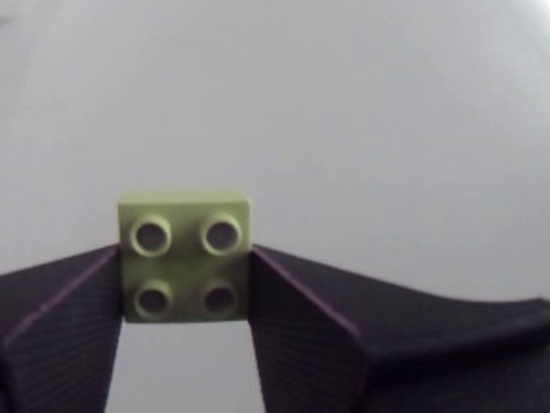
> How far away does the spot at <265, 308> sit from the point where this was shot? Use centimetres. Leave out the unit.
9.5
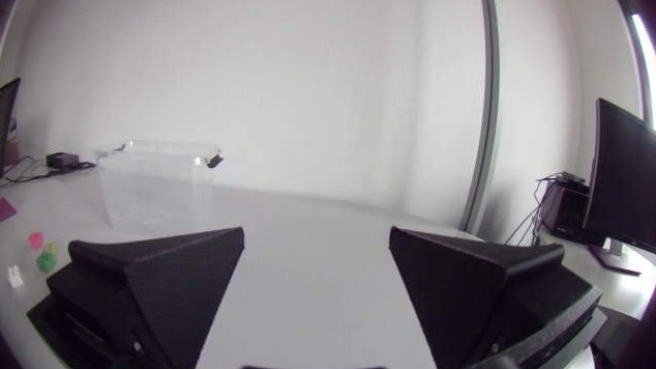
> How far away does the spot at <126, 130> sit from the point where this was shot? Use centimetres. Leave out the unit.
69.0
